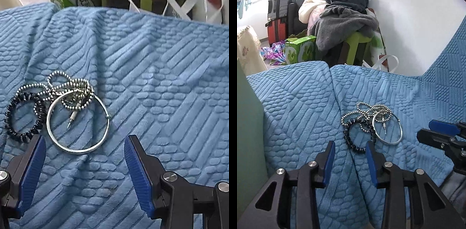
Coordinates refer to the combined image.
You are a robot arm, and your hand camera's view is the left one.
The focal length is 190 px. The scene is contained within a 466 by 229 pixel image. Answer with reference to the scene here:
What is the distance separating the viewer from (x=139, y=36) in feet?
0.77

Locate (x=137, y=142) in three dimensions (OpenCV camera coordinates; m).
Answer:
(0.014, 0.017, 0.112)

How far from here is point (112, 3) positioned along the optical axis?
0.67 meters

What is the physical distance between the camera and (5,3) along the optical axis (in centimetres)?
59.1

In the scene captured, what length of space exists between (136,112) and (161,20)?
0.487 ft

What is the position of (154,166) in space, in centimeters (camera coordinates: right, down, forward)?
(2.1, 2.6, 9.3)

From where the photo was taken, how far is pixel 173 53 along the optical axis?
0.748ft

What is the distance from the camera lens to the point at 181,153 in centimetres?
18.2

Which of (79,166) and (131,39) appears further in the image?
(131,39)

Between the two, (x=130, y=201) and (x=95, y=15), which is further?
(x=95, y=15)

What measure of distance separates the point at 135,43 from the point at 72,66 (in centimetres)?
8.4

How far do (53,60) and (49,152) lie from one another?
11.3 centimetres

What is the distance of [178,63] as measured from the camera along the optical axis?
0.22 m

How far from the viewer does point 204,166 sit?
0.18 metres

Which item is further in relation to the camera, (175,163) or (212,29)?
(212,29)

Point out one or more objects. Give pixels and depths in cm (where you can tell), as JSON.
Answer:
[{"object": "small pendant", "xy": [74, 115], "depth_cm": 19.1}, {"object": "black bead bracelet", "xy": [8, 120]}, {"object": "blue textured cover", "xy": [194, 100], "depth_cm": 20.4}, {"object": "silver bangle", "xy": [81, 150]}, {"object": "silver ball chain", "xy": [72, 84]}]

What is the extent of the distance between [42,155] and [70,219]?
0.09 meters

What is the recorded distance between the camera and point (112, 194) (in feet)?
0.55
